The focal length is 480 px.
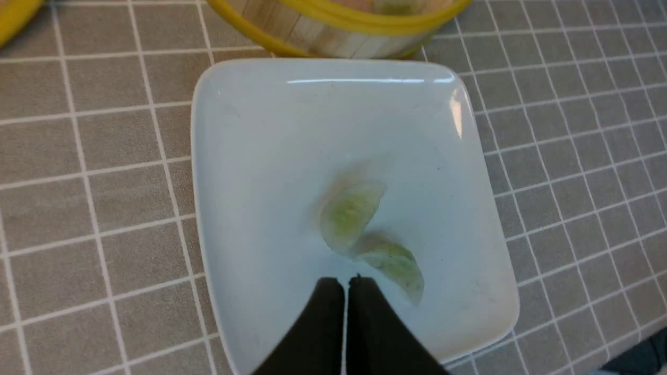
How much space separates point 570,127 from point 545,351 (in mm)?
224

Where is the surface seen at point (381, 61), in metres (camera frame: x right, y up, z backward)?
(0.038, 0.100, -0.383)

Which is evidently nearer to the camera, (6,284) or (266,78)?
(6,284)

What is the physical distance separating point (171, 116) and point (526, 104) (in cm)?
33.3

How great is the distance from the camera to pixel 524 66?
1.587 ft

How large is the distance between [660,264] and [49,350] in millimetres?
543

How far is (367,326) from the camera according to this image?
0.089 meters

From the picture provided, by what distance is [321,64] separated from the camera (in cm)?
36.1

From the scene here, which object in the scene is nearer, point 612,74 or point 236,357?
point 236,357

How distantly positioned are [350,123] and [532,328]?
0.235 meters

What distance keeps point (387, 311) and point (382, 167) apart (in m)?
0.290

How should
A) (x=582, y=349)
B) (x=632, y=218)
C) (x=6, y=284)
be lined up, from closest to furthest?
(x=6, y=284) → (x=582, y=349) → (x=632, y=218)

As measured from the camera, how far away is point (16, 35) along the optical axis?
0.304m

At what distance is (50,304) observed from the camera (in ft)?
0.904

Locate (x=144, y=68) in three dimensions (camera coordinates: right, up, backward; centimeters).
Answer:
(-12.9, 8.2, -33.1)

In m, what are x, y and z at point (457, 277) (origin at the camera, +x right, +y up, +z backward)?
(0.099, -0.072, -0.383)

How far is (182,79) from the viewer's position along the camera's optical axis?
33.9 cm

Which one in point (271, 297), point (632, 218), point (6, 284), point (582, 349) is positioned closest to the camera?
point (6, 284)

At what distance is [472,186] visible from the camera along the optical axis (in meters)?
0.408

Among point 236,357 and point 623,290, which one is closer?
point 236,357

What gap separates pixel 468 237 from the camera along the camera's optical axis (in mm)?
397

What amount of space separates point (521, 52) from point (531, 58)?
1.3cm

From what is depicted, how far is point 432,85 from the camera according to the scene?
405 millimetres
